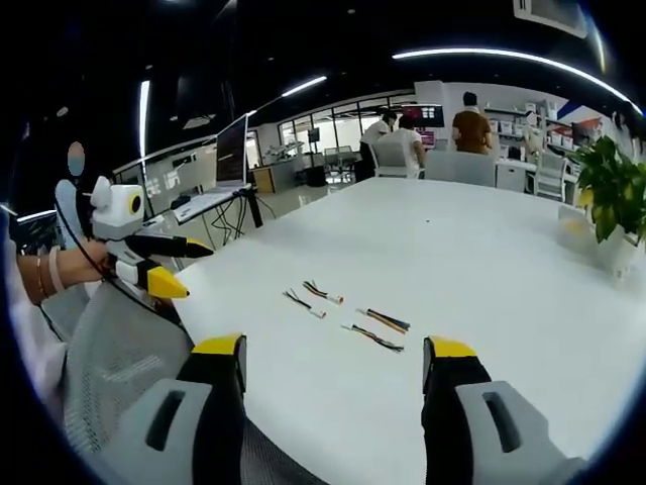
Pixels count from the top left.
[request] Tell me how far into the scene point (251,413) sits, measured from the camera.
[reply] 17.2 centimetres.
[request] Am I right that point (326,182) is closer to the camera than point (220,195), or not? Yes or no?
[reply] No.
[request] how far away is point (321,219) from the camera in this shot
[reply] 68.5 centimetres.
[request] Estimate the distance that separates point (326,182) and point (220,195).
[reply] 421.7 centimetres.
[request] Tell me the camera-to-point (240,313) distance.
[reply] 33.4 centimetres.
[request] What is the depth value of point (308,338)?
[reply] 27.4 centimetres.
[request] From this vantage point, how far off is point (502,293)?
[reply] 26.5 centimetres.
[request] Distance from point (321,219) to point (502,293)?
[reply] 55.1 centimetres.
